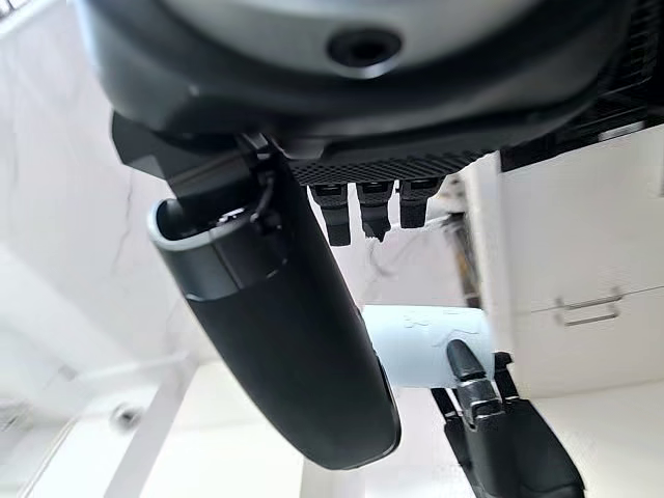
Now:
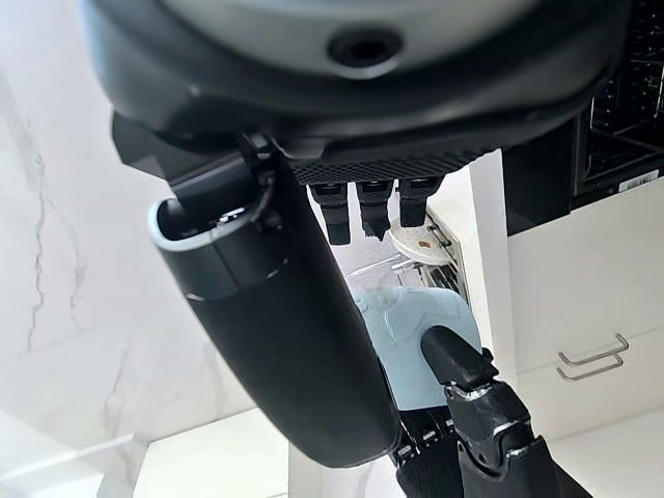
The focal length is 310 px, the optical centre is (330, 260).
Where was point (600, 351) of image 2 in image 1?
[595, 298]
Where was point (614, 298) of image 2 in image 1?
[606, 246]
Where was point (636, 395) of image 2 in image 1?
[638, 360]
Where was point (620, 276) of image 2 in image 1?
[610, 224]
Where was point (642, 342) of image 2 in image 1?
[639, 299]
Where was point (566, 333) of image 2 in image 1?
[560, 277]
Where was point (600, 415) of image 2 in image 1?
[600, 376]
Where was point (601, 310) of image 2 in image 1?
[593, 257]
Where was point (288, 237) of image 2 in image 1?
on the gripper
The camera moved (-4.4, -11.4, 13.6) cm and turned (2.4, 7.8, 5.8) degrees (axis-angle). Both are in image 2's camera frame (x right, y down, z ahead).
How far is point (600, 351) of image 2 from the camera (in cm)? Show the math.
Match in image 1: (595, 298)
Lens distortion: small
With the camera's turn undone = (595, 298) rotated by (-2.4, -7.8, -5.8) degrees = (533, 284)
Disparity in x = 533 − 600 = -67 px
Pixels from centre = 533 − 330 = 203 px
Depth = (focal length × move right − pixels from centre × move ahead) / disparity = (310 × (-4.4) − 203 × 13.6) / (-67) = (-1364 − 2760.8) / (-67) = -4124.8 / (-67) = 61.6 cm
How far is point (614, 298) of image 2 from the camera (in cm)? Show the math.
Match in image 1: (606, 246)
Lens distortion: small
With the camera's turn undone = (606, 246) rotated by (-2.4, -7.8, -5.8) degrees = (536, 237)
Disparity in x = 536 − 614 = -78 px
Pixels from centre = 536 − 330 = 206 px
Depth = (focal length × move right − pixels from centre × move ahead) / disparity = (310 × (-4.4) − 206 × 13.6) / (-78) = (-1364 − 2801.6) / (-78) = -4165.6 / (-78) = 53.4 cm
